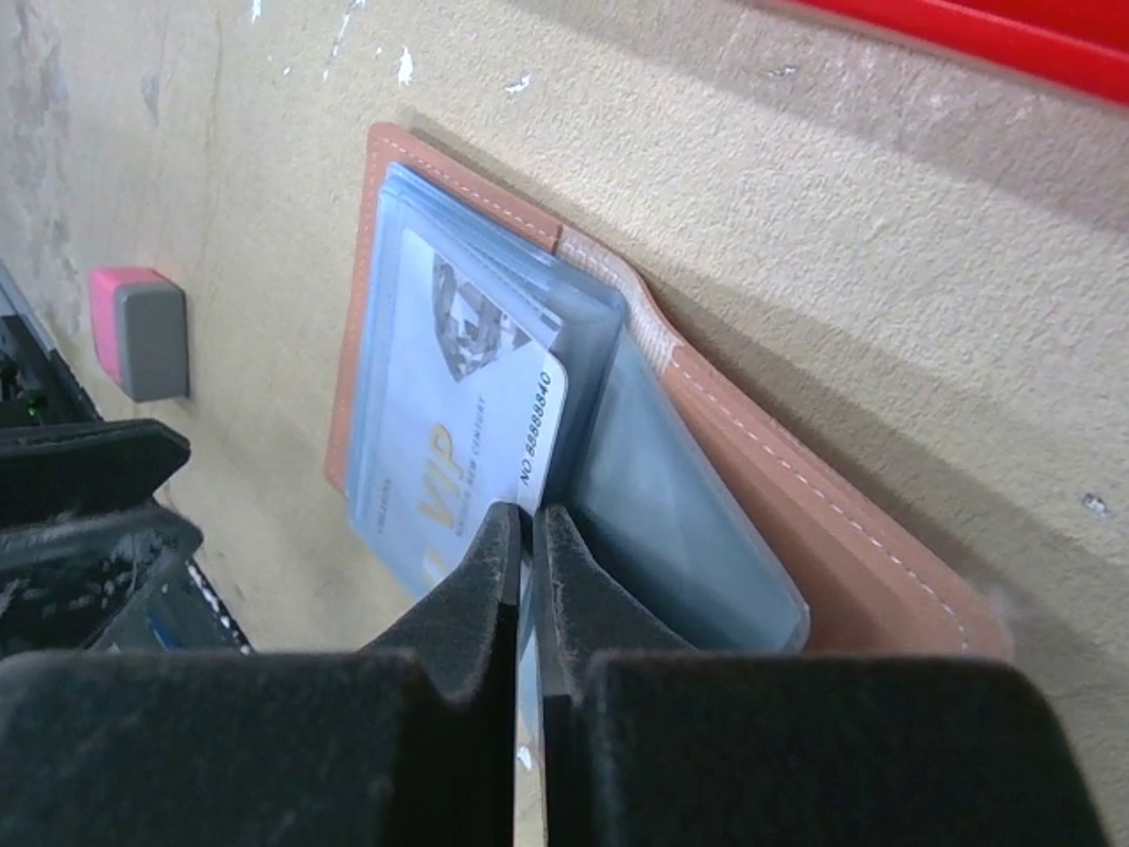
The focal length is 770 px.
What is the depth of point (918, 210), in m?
0.101
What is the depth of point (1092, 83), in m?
0.085
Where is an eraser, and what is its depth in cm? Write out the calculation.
Pixel: (140, 336)
Opposite edges: (134, 266), (144, 401)
Span in pixels = sqrt((144 - 134)**2 + (401 - 266)**2) = 135 px
Actual span ~ 5.1 cm
Depth = focal length * actual span / span in pixels = 770 * 5.1 / 135 = 29.1 cm
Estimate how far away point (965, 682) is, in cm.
3.4
